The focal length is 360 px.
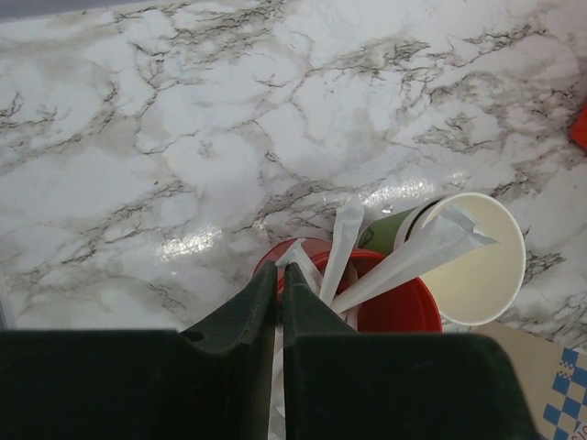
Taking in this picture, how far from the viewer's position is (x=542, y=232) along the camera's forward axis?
39.3 centimetres

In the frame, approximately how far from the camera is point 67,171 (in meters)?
0.32

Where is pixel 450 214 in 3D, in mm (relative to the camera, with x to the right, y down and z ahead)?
(71, -4, 163)

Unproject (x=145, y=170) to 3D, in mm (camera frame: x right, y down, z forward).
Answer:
(-138, -49, 327)

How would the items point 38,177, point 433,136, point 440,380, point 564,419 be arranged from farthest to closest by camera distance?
point 433,136 → point 38,177 → point 564,419 → point 440,380

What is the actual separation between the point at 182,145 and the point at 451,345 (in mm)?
333

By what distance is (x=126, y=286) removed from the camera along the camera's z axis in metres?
0.33

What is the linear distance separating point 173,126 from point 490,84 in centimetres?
33.1

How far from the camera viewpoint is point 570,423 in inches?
10.15

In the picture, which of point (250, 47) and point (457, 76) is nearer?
point (250, 47)

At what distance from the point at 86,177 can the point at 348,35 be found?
28.4 cm

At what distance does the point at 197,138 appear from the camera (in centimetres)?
33.4

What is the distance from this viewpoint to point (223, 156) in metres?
0.34

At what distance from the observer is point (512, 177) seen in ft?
1.27

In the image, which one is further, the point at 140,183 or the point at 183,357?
the point at 140,183

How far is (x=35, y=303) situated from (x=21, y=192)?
99 millimetres

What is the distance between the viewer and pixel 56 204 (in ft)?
1.03

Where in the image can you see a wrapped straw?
(341, 246)
